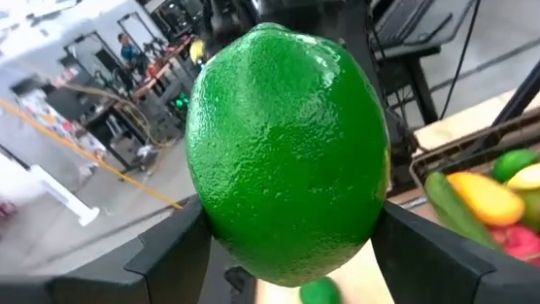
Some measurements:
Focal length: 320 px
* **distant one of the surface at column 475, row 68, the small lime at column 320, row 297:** The surface at column 475, row 68
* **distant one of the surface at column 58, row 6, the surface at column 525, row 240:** The surface at column 58, row 6
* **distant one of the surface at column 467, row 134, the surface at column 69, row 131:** The surface at column 69, row 131
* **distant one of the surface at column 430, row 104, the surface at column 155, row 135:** The surface at column 155, row 135
